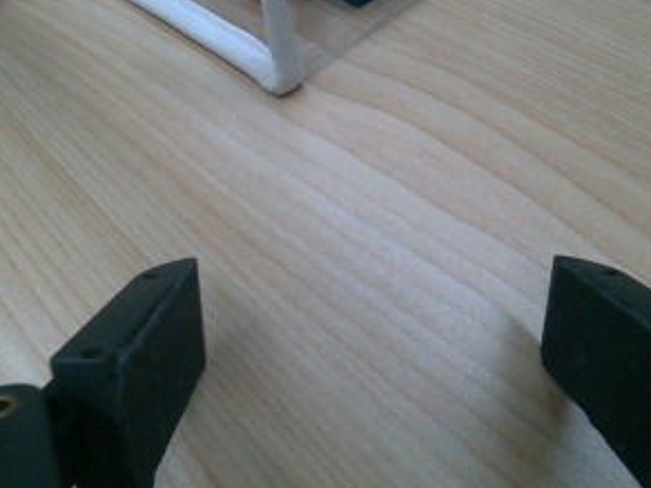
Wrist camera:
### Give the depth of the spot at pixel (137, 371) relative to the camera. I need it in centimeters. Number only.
6.4

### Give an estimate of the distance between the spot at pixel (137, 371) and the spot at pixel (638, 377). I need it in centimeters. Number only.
6.7

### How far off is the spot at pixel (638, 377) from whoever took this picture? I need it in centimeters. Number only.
6.4

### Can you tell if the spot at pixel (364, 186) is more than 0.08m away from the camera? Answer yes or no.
yes

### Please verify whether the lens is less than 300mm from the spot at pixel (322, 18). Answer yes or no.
yes

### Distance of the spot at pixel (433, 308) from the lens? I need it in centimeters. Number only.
10.8

